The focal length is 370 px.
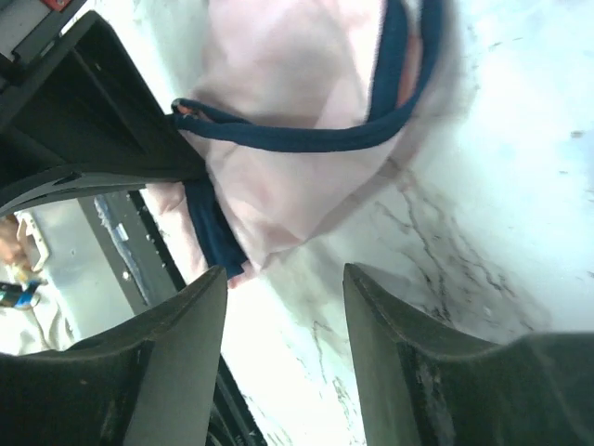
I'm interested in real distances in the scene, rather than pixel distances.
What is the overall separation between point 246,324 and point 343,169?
0.466 feet

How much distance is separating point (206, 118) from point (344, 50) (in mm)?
70

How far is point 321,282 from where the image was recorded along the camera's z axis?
0.167m

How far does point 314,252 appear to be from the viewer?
16.4 cm

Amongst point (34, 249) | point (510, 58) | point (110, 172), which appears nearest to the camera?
point (510, 58)

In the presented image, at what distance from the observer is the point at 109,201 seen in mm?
330

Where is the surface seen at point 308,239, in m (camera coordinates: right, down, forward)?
(0.004, 0.006, 0.163)

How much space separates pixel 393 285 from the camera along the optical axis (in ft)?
0.458

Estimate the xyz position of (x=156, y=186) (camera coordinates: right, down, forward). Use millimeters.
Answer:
(-67, -18, 170)

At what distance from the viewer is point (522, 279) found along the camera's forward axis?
0.348 ft

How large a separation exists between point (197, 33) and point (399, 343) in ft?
0.537

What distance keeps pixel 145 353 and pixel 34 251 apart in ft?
2.316

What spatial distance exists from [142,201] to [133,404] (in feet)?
0.855

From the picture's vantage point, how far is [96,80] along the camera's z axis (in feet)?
0.430

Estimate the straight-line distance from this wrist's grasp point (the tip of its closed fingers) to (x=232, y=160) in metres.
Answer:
0.053

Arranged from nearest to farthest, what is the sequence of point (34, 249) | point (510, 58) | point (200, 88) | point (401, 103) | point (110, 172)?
1. point (510, 58)
2. point (401, 103)
3. point (110, 172)
4. point (200, 88)
5. point (34, 249)

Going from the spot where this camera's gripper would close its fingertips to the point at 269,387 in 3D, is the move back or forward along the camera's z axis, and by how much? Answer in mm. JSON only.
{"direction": "forward", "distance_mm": 87}

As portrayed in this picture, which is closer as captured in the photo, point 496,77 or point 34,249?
point 496,77

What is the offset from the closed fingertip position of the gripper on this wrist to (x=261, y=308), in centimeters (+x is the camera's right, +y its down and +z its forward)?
(-1.6, 2.9, 6.2)

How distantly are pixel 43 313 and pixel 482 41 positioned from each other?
112.4cm

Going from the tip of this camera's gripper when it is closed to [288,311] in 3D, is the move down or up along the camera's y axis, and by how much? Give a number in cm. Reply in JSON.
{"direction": "down", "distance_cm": 2.6}

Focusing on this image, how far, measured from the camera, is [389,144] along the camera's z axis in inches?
4.52

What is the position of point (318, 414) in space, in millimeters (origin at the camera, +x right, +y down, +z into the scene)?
(11, 108, 207)

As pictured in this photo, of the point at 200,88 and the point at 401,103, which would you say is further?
the point at 200,88

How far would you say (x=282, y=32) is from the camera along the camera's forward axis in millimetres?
133

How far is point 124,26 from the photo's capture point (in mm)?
211
